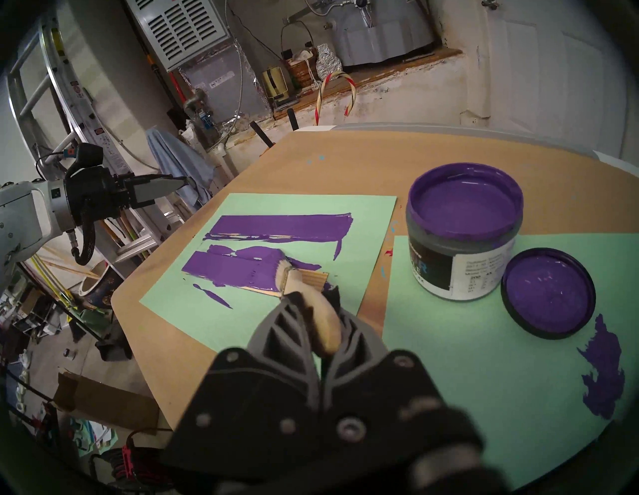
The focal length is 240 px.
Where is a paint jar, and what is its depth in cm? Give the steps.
Position in the image: (464, 208)
Endpoints: (408, 231), (517, 231)
Apparent size = 517 - 408 = 109 px
Physical size ≈ 6.3 cm
Distance from the camera = focal length · physical size / apparent size = 240 · 6.3 / 109 = 13.9 cm
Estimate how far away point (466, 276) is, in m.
0.144
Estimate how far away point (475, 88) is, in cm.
121.3
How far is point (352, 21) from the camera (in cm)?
114.0
